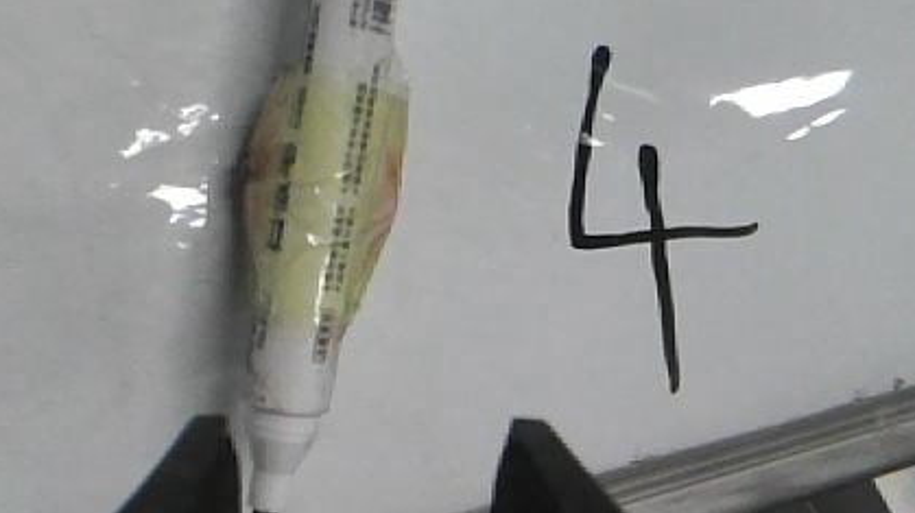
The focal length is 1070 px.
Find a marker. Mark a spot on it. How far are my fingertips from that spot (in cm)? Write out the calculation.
Where the fingertips would meet: pixel (370, 496), depth: about 11.6 cm
Marker: pixel (326, 145), depth: about 17.7 cm
Ahead = object depth - fingertip depth = 17.7 - 11.6 = 6.1 cm
Right of the fingertips: about -0.7 cm
Down from the fingertips: about -4.0 cm
Distance = sqrt(ahead^2 + right^2 + down^2) = sqrt(6.1^2 + (-0.7)^2 + (-4.0)^2) = 7.3 cm
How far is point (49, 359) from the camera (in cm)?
18.9
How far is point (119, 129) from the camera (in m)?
0.187
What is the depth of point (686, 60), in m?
0.234
